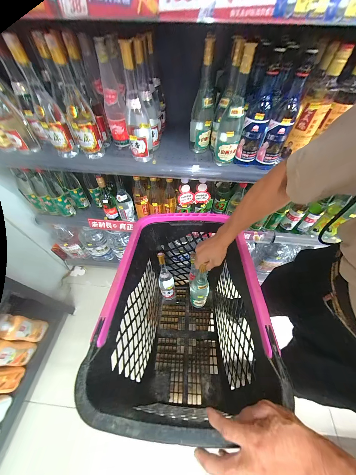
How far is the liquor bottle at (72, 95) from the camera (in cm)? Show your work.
Edge pixels: (44, 33), (97, 158)
True size ~ 39.5 cm
Apparent size = sqrt((97 - 44)**2 + (158 - 33)**2) = 136 px
Focal length ~ 170 px
Depth = focal length * true size / apparent size = 170 * 39.5 / 136 = 49.4 cm
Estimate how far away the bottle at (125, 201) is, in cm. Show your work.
Edge pixels: (119, 176), (129, 221)
True size ~ 21.1 cm
Apparent size = sqrt((129 - 119)**2 + (221 - 176)**2) = 46 px
Depth = focal length * true size / apparent size = 170 * 21.1 / 46 = 78.0 cm
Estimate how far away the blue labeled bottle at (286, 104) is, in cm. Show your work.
Edge pixels: (313, 47), (263, 165)
True size ~ 34.7 cm
Apparent size = sqrt((313 - 263)**2 + (165 - 47)**2) = 128 px
Depth = focal length * true size / apparent size = 170 * 34.7 / 128 = 46.1 cm
